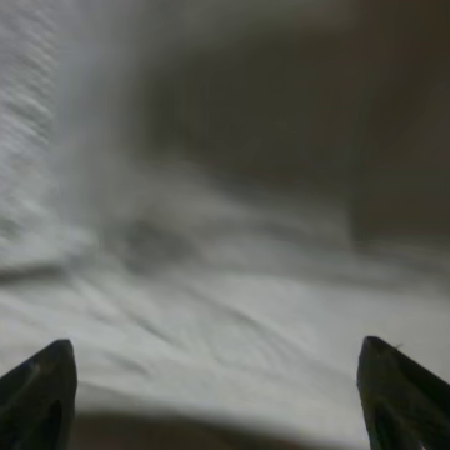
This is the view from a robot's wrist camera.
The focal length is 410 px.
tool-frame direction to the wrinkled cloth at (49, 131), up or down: up
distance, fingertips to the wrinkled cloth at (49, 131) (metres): 0.092
